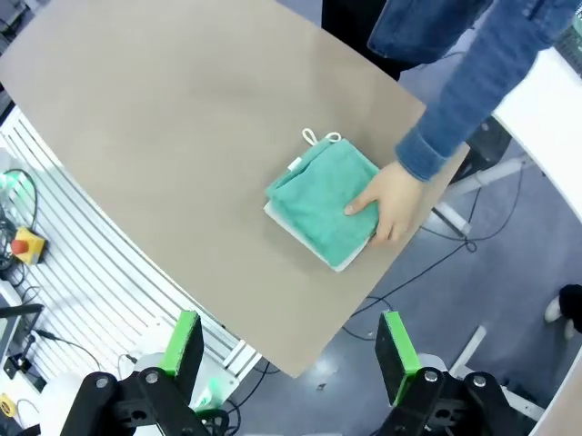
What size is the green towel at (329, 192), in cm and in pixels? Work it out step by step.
Physical size ≈ 17.4 cm
Edge pixels: (299, 162), (371, 234)
Apparent size = √((371 - 299)² + (234 - 162)²) = 102 px
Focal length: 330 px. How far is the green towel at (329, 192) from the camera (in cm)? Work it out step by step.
Distance from the camera = focal length · physical size / apparent size = 330 · 17.4 / 102 = 56.3 cm
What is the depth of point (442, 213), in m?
1.501
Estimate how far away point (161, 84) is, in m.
0.612
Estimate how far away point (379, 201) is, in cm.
53.0
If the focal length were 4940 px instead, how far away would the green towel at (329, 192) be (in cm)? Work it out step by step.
Distance from the camera = focal length · physical size / apparent size = 4940 · 17.4 / 102 = 842.7 cm
